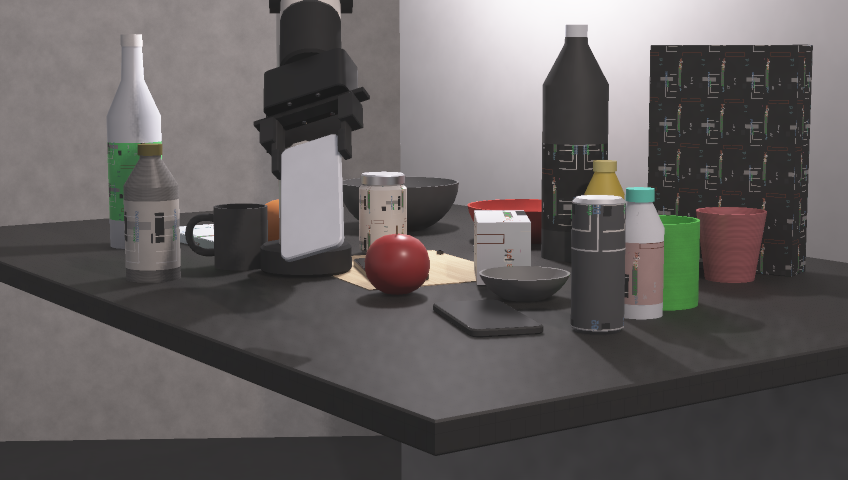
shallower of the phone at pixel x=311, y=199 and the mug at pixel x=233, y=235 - the phone
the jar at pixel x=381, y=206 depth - 1.9 meters
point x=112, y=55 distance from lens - 4.0 meters
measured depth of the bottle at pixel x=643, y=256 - 1.5 meters
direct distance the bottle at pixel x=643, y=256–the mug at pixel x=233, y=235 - 0.6 meters
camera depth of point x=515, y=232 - 1.7 meters
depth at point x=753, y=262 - 1.7 meters
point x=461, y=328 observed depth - 1.4 meters
